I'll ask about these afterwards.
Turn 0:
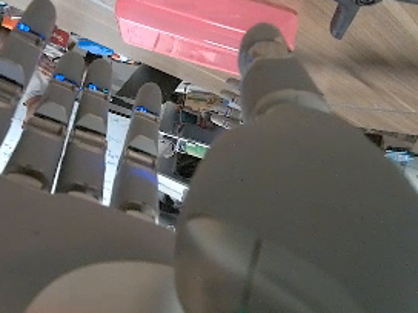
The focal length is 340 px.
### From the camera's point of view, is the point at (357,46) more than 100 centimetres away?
nope

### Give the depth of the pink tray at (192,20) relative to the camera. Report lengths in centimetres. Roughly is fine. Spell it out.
thirty-six centimetres

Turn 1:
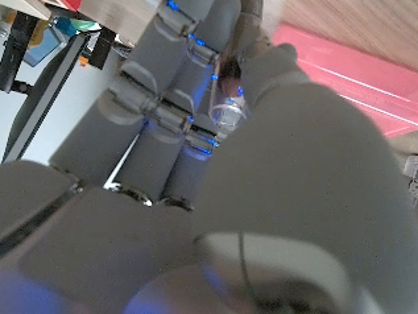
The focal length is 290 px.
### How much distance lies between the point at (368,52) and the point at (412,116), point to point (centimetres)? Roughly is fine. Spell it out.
nine centimetres

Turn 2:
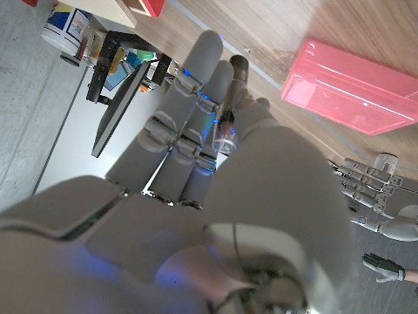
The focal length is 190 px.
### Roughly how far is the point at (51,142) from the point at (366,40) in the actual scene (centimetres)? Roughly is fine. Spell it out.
two hundred thirty-six centimetres

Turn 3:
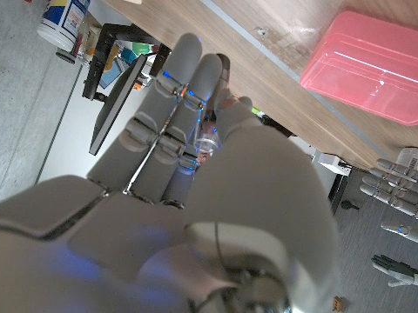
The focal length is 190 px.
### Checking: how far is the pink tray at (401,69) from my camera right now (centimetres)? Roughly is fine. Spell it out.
twenty-four centimetres

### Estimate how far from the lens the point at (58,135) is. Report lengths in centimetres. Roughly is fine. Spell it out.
one hundred ninety-two centimetres

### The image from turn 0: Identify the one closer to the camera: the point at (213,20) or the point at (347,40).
the point at (213,20)

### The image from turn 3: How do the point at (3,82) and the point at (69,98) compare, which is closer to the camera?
the point at (3,82)

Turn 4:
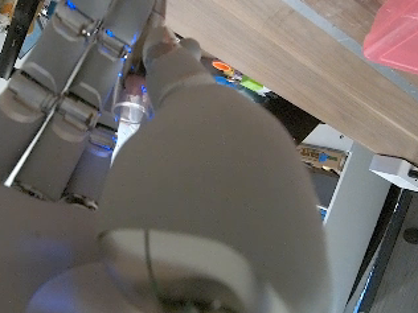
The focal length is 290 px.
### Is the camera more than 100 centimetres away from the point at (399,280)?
yep

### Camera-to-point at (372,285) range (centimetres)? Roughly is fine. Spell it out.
two hundred twenty centimetres

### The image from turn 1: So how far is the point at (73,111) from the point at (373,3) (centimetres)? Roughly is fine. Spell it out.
two hundred thirty centimetres

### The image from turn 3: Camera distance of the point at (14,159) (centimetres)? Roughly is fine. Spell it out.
one hundred twenty-four centimetres

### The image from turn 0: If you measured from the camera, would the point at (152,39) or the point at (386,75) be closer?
the point at (152,39)

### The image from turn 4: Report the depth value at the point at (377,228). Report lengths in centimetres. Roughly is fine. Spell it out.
two hundred twenty-four centimetres

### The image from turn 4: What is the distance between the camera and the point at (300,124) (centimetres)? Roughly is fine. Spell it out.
ninety-six centimetres

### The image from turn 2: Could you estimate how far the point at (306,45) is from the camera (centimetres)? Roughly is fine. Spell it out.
thirty centimetres

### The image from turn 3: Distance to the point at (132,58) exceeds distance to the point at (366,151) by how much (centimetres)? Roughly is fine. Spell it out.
forty-eight centimetres

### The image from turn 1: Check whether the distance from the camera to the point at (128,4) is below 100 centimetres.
yep

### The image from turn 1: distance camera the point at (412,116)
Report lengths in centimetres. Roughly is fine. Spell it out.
thirty-two centimetres

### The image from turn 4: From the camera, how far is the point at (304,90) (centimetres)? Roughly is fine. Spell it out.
sixty-seven centimetres

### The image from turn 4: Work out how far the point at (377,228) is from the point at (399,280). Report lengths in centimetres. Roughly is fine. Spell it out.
twenty-eight centimetres

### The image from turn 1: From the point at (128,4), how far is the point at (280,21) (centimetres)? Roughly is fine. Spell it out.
twenty-seven centimetres

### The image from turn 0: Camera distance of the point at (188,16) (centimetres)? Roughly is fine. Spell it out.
thirty-six centimetres

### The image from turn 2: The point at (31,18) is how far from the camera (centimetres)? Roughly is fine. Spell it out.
ninety-four centimetres

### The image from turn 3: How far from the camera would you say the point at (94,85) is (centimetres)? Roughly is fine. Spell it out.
eighty centimetres

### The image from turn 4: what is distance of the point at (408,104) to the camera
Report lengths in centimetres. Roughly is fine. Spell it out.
fifty-nine centimetres

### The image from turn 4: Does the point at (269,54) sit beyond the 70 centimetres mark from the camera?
nope

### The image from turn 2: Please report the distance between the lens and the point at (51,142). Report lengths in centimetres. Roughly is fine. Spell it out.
one hundred ninety-two centimetres

